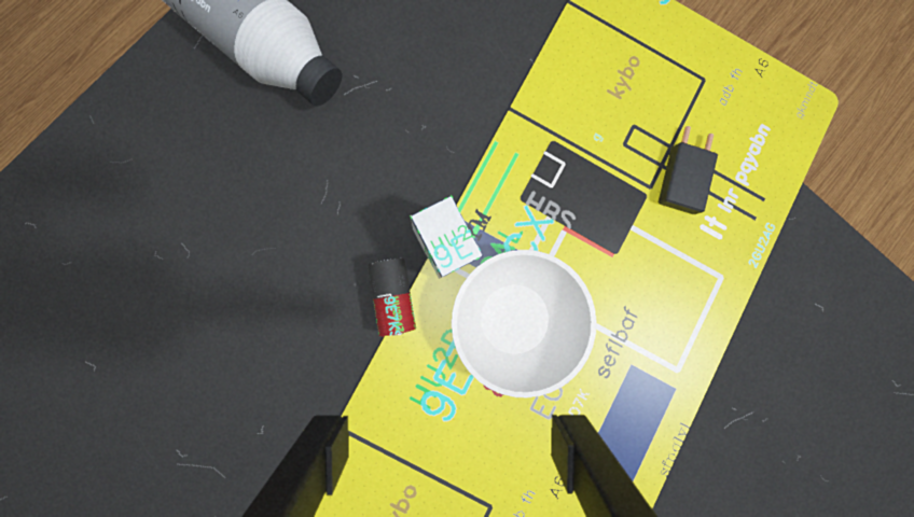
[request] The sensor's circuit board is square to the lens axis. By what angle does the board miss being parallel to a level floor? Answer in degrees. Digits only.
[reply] 6
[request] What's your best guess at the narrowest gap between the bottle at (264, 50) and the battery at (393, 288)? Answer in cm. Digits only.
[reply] 11
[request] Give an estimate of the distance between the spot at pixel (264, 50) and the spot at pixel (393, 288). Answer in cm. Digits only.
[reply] 17
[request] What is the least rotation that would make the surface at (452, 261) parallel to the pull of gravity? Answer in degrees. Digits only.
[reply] 90
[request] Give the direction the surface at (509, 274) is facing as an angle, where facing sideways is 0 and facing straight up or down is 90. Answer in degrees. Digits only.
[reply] 43
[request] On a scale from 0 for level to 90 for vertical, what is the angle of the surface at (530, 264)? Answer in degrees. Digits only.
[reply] 63
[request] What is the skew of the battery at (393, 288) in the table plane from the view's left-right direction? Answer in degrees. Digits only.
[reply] 80
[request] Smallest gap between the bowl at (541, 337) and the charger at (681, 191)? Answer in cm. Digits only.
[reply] 10
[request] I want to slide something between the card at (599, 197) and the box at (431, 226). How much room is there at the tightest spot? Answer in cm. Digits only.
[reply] 5
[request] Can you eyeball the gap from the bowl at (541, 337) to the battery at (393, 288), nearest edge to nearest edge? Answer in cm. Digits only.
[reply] 3
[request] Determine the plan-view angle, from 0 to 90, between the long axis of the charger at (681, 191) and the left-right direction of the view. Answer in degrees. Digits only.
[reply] 74
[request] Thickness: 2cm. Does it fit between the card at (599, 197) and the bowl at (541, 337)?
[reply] yes
